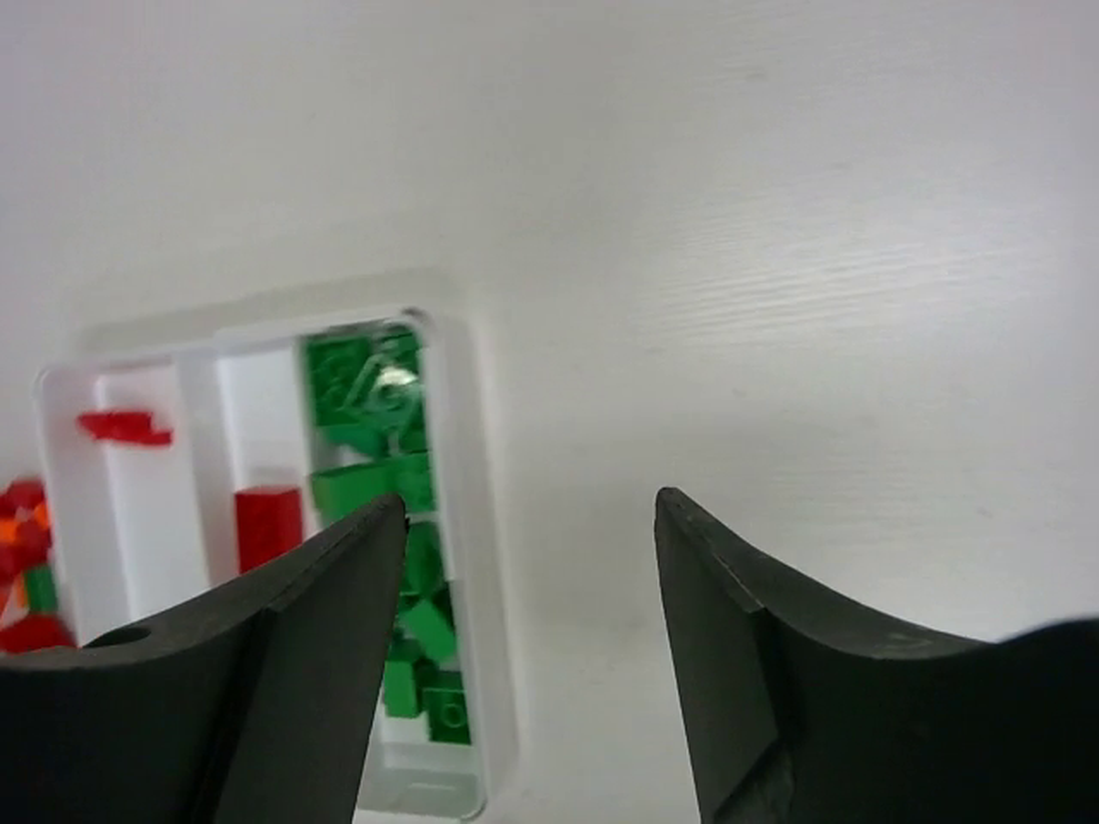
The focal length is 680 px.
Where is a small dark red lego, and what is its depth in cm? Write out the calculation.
Pixel: (268, 510)
Edge pixels: (238, 530), (301, 526)
Size in pixels = √((301 - 238)² + (530 - 526)²) = 63 px
True size ≈ 3.6 cm
Distance from the camera = focal length · true size / size in pixels = 680 · 3.6 / 63 = 38.9 cm
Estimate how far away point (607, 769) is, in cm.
37.0
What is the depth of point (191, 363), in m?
0.39
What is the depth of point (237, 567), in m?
0.41
